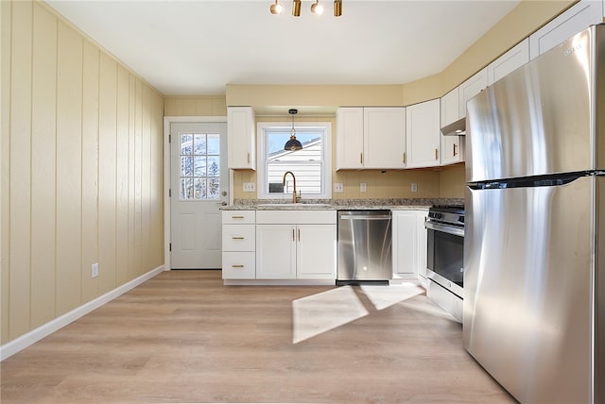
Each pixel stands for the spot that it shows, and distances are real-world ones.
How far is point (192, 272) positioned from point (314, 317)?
7.02 ft

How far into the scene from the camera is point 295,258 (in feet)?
10.1

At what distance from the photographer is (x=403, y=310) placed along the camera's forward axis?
240 cm

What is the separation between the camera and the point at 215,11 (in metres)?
2.07

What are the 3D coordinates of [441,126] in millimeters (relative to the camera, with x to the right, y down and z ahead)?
(1485, -810, 3002)

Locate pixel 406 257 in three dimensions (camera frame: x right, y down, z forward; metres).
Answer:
(1.13, 0.60, 3.05)

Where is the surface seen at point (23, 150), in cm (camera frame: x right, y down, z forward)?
(-176, -32, 177)

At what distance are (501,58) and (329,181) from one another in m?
2.11

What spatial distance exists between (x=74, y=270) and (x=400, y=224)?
2983 mm

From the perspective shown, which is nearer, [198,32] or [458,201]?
[198,32]

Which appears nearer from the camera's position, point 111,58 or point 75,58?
point 75,58

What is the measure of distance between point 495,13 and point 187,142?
11.5 ft

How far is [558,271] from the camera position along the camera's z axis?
108 centimetres

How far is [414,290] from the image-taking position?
9.64 ft

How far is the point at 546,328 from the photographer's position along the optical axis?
1117mm

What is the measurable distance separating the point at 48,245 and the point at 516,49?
356cm

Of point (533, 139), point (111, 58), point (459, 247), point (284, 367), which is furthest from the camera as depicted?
point (111, 58)

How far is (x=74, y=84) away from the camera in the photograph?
2205 millimetres

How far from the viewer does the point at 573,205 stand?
3.40 feet

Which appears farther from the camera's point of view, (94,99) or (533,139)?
(94,99)

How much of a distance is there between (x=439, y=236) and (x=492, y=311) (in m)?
1.10

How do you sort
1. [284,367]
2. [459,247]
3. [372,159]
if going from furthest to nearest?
[372,159], [459,247], [284,367]

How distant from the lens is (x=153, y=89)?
348 centimetres
